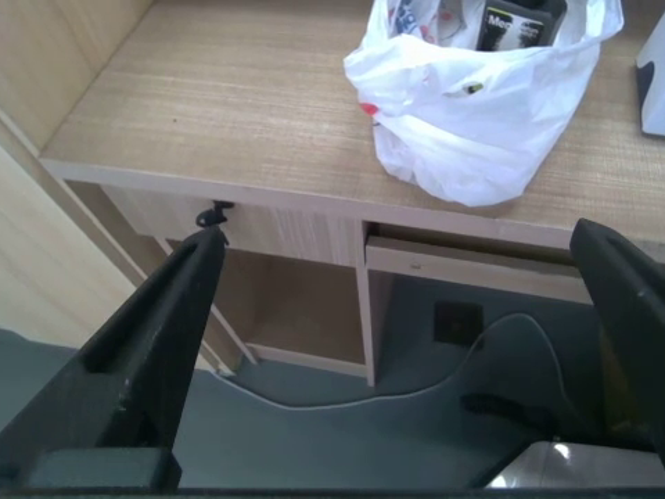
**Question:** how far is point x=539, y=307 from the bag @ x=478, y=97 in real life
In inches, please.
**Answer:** About 34.2 inches apart.

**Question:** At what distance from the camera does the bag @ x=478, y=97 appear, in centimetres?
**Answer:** It's 27.2 centimetres away.

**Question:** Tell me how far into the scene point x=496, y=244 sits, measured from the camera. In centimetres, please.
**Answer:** I'd estimate 43.8 centimetres.

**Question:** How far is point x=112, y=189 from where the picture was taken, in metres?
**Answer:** The camera is 0.470 metres from point x=112, y=189.

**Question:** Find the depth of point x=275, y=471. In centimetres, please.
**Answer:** Point x=275, y=471 sits about 87.1 centimetres away.

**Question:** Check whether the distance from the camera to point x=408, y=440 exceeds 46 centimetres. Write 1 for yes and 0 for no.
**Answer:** 1

